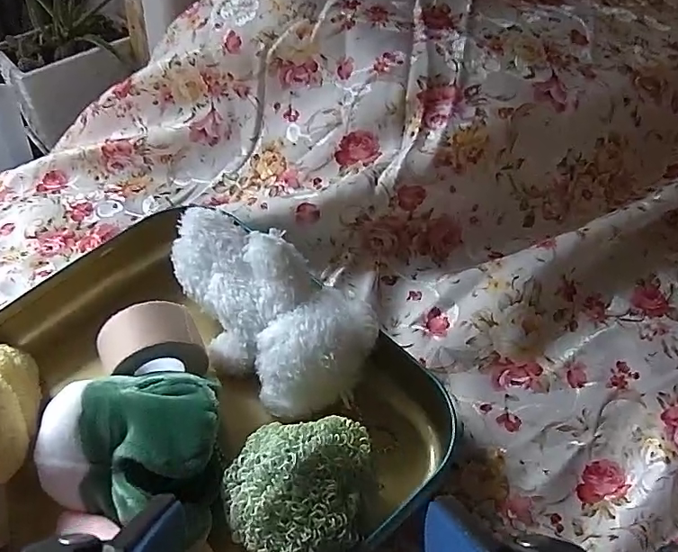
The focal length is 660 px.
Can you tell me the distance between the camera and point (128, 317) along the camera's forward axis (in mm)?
292

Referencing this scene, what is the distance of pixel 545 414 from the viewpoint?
1.012ft

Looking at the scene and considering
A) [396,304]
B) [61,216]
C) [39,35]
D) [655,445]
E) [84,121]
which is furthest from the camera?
[39,35]

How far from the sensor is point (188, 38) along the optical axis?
433 mm

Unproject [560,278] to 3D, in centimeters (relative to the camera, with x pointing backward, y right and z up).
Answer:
(-34.2, 11.8, 0.0)

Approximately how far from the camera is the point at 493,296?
1.100ft

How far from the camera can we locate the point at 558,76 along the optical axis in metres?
0.37

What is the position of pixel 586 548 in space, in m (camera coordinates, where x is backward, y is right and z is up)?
(-0.266, 0.112, -0.119)

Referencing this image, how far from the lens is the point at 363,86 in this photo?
37.5 cm

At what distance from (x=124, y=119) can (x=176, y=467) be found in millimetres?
305

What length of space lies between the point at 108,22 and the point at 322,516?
583 mm

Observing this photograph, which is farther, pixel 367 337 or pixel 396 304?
pixel 396 304

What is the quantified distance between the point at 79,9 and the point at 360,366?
550 millimetres

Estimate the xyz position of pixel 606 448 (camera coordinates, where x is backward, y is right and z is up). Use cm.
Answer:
(-29.7, 13.0, -8.1)

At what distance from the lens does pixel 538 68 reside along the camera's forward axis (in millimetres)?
368

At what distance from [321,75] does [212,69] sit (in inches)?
3.01

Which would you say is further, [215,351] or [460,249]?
[460,249]

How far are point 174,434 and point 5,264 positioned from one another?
0.705 feet

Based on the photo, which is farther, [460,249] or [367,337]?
[460,249]

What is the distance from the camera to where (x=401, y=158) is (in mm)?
354

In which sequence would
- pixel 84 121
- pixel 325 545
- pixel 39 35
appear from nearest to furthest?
pixel 325 545 → pixel 84 121 → pixel 39 35

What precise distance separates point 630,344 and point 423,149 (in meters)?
0.15

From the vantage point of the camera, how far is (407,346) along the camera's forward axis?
339 millimetres
